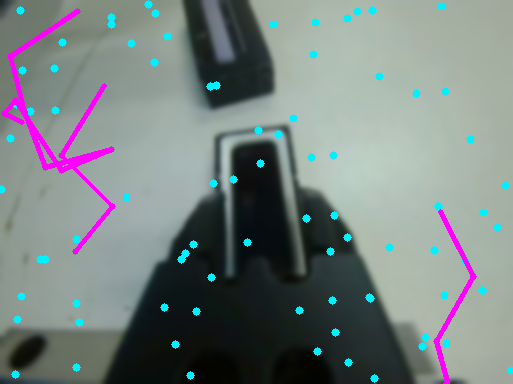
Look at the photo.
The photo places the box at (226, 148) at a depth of 14.6 cm.
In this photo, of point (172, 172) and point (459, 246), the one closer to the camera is point (459, 246).
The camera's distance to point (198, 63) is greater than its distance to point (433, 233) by 3.1 cm.
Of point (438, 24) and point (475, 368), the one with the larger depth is point (438, 24).
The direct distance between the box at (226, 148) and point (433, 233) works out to 13.4 cm.
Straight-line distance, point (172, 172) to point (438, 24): 25.8 cm.
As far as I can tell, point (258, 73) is 16.9 cm from the camera.
